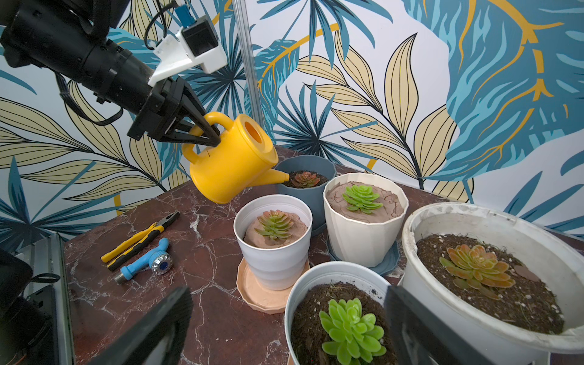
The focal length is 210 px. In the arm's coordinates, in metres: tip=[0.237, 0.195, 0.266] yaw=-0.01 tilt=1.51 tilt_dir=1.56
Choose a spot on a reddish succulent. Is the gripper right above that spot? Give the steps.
Reddish succulent: at (305, 179)
Where the gripper would land: below the image
Error right in the image ~ 0.026 m
Error up in the image ~ 0.331 m
Image right, in the arm's axes = (cos(yaw), sin(yaw)) = (cos(-0.01), sin(-0.01)) = (1.000, -0.010)
Image up, in the arm's axes = (-sin(yaw), cos(yaw)) = (0.010, 1.000)
Move = error right * image right + error up * image up = 0.026 * (1.000, -0.010) + 0.331 * (0.010, 1.000) = (0.029, 0.331) m
Goal = tip + move = (0.237, 0.195) + (0.029, 0.331) = (0.266, 0.526) m
Length of the move = sqrt(0.029**2 + 0.331**2) = 0.332 m
Lined up (within 0.02 m)? 0.332 >= 0.02, so no
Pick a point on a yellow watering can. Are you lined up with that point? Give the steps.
Yellow watering can: at (234, 164)
Where the gripper would land: below the image
Error right in the image ~ -0.087 m
Error up in the image ~ 0.226 m
Image right, in the arm's axes = (cos(yaw), sin(yaw)) = (cos(-0.01), sin(-0.01)) = (1.000, -0.010)
Image up, in the arm's axes = (-sin(yaw), cos(yaw)) = (0.010, 1.000)
Move = error right * image right + error up * image up = -0.087 * (1.000, -0.010) + 0.226 * (0.010, 1.000) = (-0.085, 0.227) m
Goal = tip + move = (0.237, 0.195) + (-0.085, 0.227) = (0.152, 0.422) m
Length of the move = sqrt((-0.085)**2 + 0.227**2) = 0.242 m
Lined up (within 0.02 m)? 0.242 >= 0.02, so no
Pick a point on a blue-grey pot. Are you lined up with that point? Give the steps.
Blue-grey pot: at (316, 192)
Where the gripper would land: below the image
Error right in the image ~ 0.042 m
Error up in the image ~ 0.270 m
Image right, in the arm's axes = (cos(yaw), sin(yaw)) = (cos(-0.01), sin(-0.01)) = (1.000, -0.010)
Image up, in the arm's axes = (-sin(yaw), cos(yaw)) = (0.010, 1.000)
Move = error right * image right + error up * image up = 0.042 * (1.000, -0.010) + 0.270 * (0.010, 1.000) = (0.045, 0.270) m
Goal = tip + move = (0.237, 0.195) + (0.045, 0.270) = (0.282, 0.465) m
Length of the move = sqrt(0.045**2 + 0.270**2) = 0.274 m
Lined up (within 0.02 m)? 0.274 >= 0.02, so no
